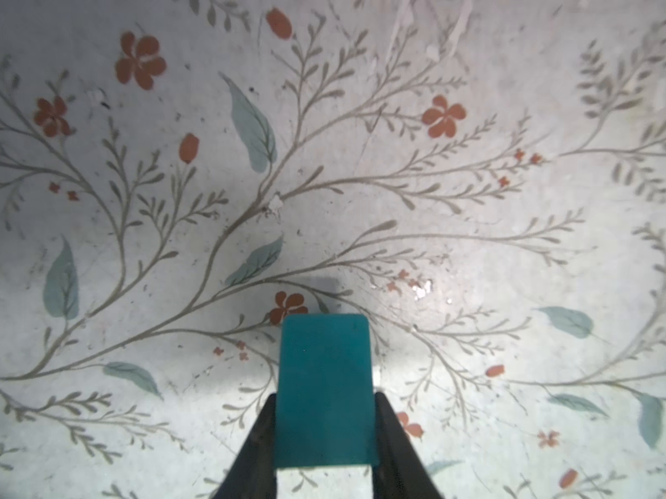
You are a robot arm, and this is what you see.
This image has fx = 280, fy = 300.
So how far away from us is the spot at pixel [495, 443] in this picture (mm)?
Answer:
132 mm from the camera.
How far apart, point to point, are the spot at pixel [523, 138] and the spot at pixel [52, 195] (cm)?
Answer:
It's about 17.3 cm.
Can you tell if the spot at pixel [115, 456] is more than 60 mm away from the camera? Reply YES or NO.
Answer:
YES
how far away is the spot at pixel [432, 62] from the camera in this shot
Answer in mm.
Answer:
Somewhere near 97 mm.
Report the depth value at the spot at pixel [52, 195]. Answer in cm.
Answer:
The depth is 9.9 cm.
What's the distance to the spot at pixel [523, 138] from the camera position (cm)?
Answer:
10.4 cm from the camera.
